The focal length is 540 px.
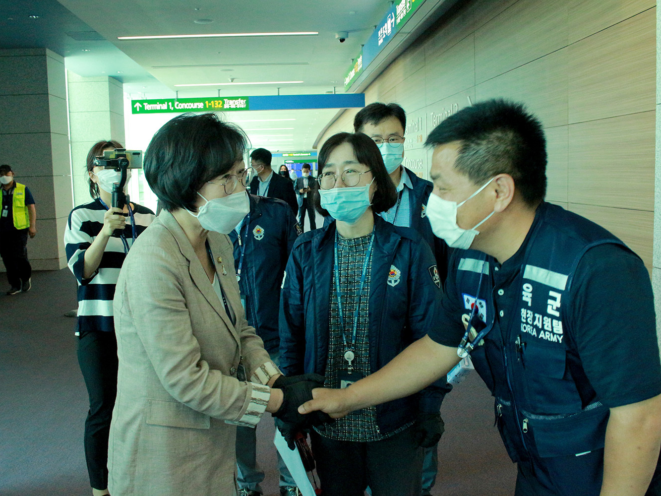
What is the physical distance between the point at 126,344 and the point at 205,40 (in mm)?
9313

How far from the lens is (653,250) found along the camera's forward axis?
9.80 feet

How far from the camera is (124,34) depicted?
9.04m

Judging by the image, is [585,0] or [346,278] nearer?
[346,278]

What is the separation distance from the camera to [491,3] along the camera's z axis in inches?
204

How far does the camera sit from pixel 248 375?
1.73 m

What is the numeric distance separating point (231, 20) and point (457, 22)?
389cm

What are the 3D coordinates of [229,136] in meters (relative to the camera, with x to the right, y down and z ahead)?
(-0.29, -0.32, 1.52)

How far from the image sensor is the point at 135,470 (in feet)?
4.54

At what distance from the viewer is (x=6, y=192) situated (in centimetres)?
734

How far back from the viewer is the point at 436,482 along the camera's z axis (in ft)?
9.18

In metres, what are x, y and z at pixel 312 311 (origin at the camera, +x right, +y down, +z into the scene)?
(-0.06, 0.22, 1.82)

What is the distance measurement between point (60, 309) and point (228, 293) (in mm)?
5942

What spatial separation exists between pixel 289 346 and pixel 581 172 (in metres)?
2.71

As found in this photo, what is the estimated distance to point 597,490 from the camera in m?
1.14

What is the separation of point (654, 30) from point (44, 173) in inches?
375

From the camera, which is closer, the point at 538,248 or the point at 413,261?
the point at 538,248

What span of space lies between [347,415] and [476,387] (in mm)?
2613

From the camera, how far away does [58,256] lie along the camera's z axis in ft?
32.2

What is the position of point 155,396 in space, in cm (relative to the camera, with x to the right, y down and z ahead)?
(-44, 38, 137)

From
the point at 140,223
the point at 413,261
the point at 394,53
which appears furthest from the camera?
the point at 394,53

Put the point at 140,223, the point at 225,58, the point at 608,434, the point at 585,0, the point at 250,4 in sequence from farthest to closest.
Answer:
1. the point at 225,58
2. the point at 250,4
3. the point at 585,0
4. the point at 140,223
5. the point at 608,434

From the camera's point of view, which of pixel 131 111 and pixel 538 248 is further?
pixel 131 111
